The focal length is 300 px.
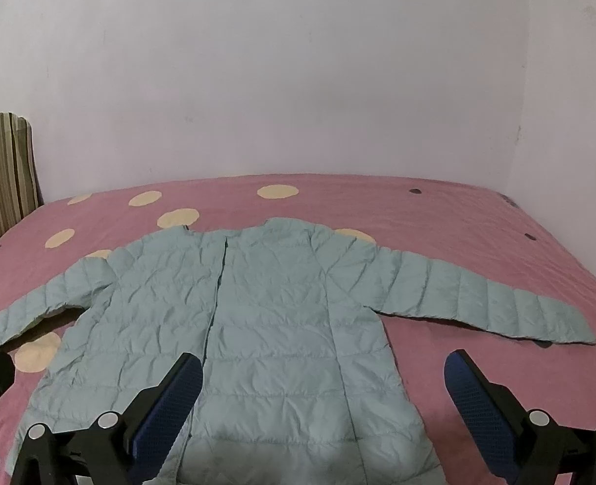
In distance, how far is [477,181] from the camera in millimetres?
917

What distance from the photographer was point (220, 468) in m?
0.216

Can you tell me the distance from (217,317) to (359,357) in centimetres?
19.6

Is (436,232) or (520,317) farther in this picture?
(436,232)

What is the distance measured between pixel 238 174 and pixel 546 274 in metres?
0.917

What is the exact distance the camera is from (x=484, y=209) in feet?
2.392

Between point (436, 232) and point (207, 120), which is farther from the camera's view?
point (207, 120)

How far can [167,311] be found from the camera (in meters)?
0.403

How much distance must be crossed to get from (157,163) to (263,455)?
100.3cm

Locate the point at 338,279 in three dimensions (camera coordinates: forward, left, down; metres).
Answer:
(0.467, -0.063, 0.057)

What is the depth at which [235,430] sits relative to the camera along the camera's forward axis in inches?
10.01

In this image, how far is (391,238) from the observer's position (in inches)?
22.84

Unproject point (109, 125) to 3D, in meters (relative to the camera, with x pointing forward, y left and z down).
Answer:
(0.903, 0.699, -0.446)

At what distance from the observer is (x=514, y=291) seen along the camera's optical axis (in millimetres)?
417

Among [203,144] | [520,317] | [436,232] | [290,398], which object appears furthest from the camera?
[203,144]

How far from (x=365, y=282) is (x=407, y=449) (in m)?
0.270

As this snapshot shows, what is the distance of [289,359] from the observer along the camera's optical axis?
33.7 centimetres

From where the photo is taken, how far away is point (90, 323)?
37.5 cm

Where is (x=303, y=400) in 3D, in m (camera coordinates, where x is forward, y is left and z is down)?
(0.287, -0.004, 0.165)

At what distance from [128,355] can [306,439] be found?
0.816 ft

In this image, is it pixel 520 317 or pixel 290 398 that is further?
pixel 520 317

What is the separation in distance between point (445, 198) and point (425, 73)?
1.314 feet

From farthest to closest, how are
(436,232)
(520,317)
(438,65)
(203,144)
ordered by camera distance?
(203,144) > (438,65) > (436,232) > (520,317)
